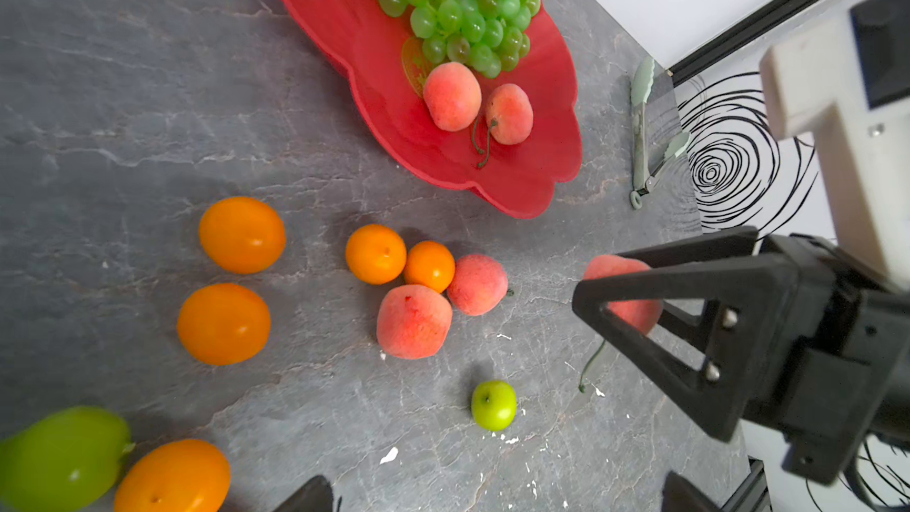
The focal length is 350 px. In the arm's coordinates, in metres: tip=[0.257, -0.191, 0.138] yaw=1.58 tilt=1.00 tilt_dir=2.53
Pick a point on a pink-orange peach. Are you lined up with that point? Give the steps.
Pink-orange peach: at (451, 92)
Where the gripper would land, going straight down: (334, 443)
Offset right in the picture ≈ 0.038 m
Offset up in the picture ≈ 0.212 m
Picture right, in the arm's axes = (cos(yaw), sin(yaw)) = (cos(1.58), sin(1.58)) = (-0.009, 1.000)
Picture up, in the arm's axes = (-sin(yaw), cos(yaw)) = (-1.000, -0.009)
Move = offset right × picture right + offset up × picture up = 0.038 × (-0.009, 1.000) + 0.212 × (-1.000, -0.009) = (-0.212, 0.036) m
Target = tip + move = (0.257, -0.191) + (-0.212, 0.036) = (0.045, -0.155) m
Length of the move = √((-0.212)² + 0.036²) = 0.215 m
Lined up (within 0.02 m)? 0.215 ≥ 0.02, so no
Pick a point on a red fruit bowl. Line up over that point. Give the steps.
Red fruit bowl: at (371, 46)
Where the gripper would land, going straight down: (334, 443)
Offset right in the picture ≈ -0.008 m (as if seen from straight overhead; perspective puts the point's pixel right of the landing spot)
Offset up in the picture ≈ 0.243 m
Picture right, in the arm's axes = (cos(yaw), sin(yaw)) = (cos(1.58), sin(1.58)) = (-0.009, 1.000)
Picture up, in the arm's axes = (-sin(yaw), cos(yaw)) = (-1.000, -0.009)
Move = offset right × picture right + offset up × picture up = -0.008 × (-0.009, 1.000) + 0.243 × (-1.000, -0.009) = (-0.243, -0.010) m
Target = tip + move = (0.257, -0.191) + (-0.243, -0.010) = (0.014, -0.201) m
Length of the move = √((-0.243)² + (-0.010)²) = 0.243 m
Lined up before the move (within 0.02 m)? 0.243 ≥ 0.02, so no
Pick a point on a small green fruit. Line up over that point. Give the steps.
Small green fruit: at (493, 401)
Where the gripper would land, going straight down: (334, 443)
Offset right in the picture ≈ 0.090 m
Offset up in the picture ≈ 0.020 m
Picture right, in the arm's axes = (cos(yaw), sin(yaw)) = (cos(1.58), sin(1.58)) = (-0.009, 1.000)
Picture up, in the arm's axes = (-sin(yaw), cos(yaw)) = (-1.000, -0.009)
Move = offset right × picture right + offset up × picture up = 0.090 × (-0.009, 1.000) + 0.020 × (-1.000, -0.009) = (-0.021, 0.090) m
Target = tip + move = (0.257, -0.191) + (-0.021, 0.090) = (0.236, -0.101) m
Length of the move = √((-0.021)² + 0.090²) = 0.092 m
Lined up before the move (within 0.02 m)? 0.092 ≥ 0.02, so no
